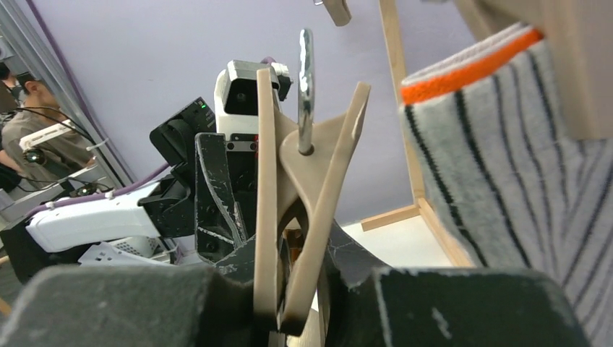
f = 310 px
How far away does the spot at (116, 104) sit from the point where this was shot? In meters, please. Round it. Looks like 0.65m.
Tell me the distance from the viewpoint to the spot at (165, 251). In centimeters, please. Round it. The spot at (165, 251) sits about 80cm away.
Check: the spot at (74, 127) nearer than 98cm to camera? yes
